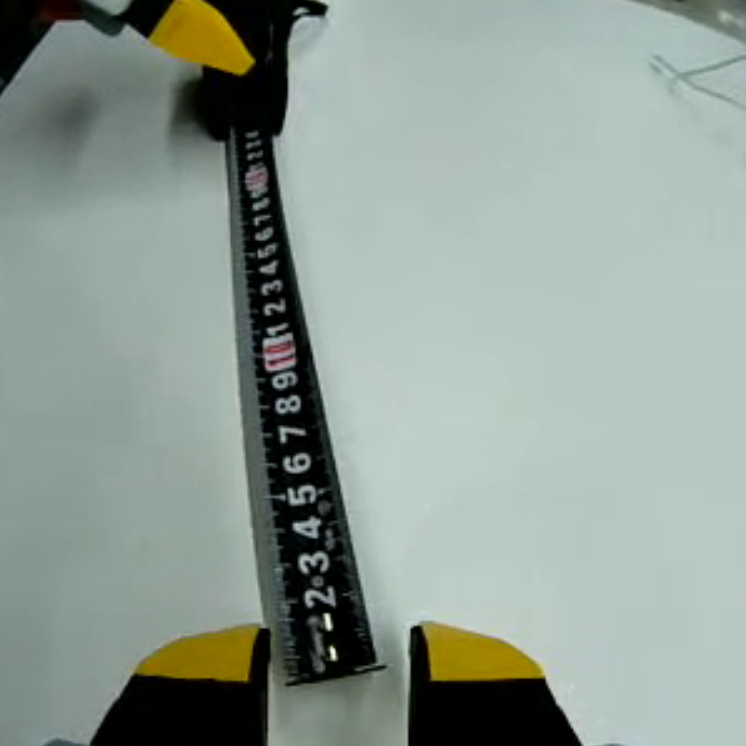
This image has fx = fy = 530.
Prompt: For my lab report, what is the width of the tape measure?
Response: 2.5 centimeters.

